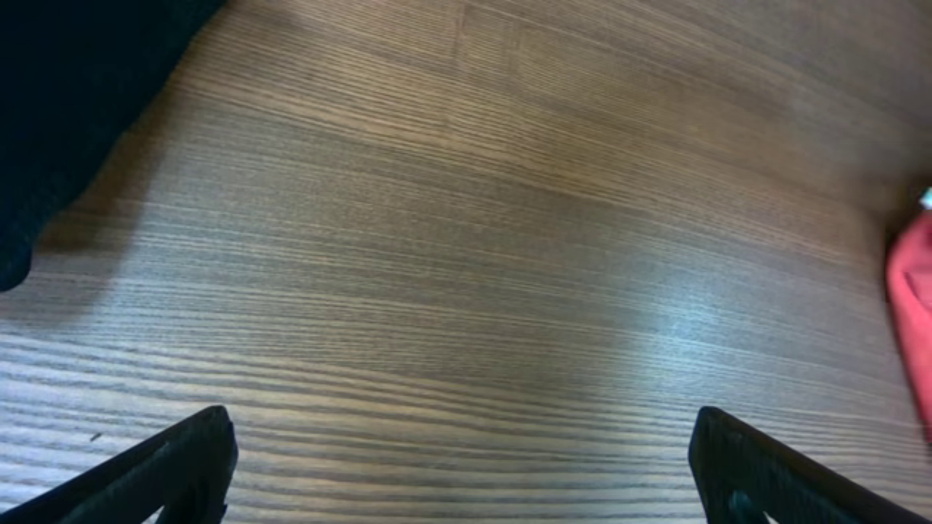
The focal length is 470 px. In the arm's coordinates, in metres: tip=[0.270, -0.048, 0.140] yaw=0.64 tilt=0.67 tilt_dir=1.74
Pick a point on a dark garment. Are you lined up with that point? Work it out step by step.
Dark garment: at (92, 51)
Going straight down, the gripper lands at: (360, 366)
Gap right in the image ~ -0.111 m
Gap up in the image ~ 0.124 m
Image right, in the arm's axes = (cos(yaw), sin(yaw)) = (cos(0.64), sin(0.64)) = (0.802, 0.597)
Image up, in the arm's axes = (-sin(yaw), cos(yaw)) = (-0.597, 0.802)
Move = gap right * image right + gap up * image up = -0.111 * (0.802, 0.597) + 0.124 * (-0.597, 0.802) = (-0.163, 0.033) m
Target = tip + move = (0.270, -0.048) + (-0.163, 0.033) = (0.107, -0.015) m
Distance to move = sqrt((-0.163)**2 + 0.033**2) = 0.166 m
Lined up (within 0.02 m)? 0.166 >= 0.02, so no
